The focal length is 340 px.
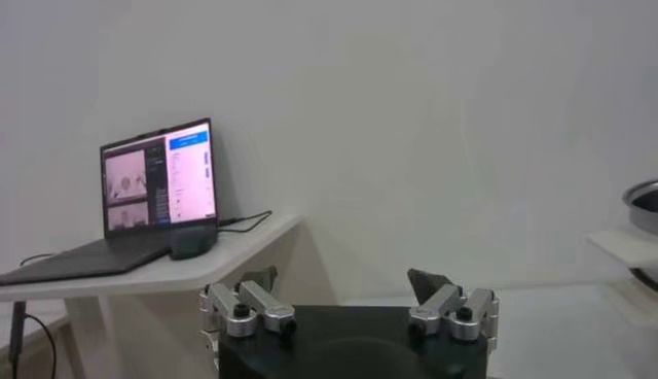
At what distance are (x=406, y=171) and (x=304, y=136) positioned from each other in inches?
9.12

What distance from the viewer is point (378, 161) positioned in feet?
2.294

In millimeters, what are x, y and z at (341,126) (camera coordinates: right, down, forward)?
(23, -136, 712)

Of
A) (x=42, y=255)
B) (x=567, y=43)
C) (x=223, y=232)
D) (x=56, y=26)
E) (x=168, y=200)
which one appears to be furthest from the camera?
(x=42, y=255)

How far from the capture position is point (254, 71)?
0.755m

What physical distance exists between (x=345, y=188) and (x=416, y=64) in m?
0.285

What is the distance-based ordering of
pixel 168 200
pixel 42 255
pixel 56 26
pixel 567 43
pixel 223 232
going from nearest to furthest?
pixel 567 43 < pixel 223 232 < pixel 168 200 < pixel 56 26 < pixel 42 255

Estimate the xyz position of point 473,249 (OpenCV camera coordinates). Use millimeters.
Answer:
(282, 116, 666)

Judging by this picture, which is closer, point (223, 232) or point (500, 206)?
point (500, 206)

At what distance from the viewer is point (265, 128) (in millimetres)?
768

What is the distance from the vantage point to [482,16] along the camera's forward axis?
0.600 metres

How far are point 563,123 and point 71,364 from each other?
150.0 centimetres

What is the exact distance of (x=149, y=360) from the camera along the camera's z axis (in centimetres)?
101.4

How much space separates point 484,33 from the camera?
1.978ft

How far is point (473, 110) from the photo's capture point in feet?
2.063

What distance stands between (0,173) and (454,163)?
1369mm

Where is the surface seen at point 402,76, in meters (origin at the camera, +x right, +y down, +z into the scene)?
(0.140, -0.222, 0.659)

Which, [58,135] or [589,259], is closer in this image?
[589,259]

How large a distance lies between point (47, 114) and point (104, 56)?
0.911 ft

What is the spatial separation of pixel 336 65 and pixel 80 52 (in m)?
0.717

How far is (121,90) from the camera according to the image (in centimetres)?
87.5

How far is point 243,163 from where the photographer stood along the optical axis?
80.0 cm

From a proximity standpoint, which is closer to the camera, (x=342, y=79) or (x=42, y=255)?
(x=342, y=79)
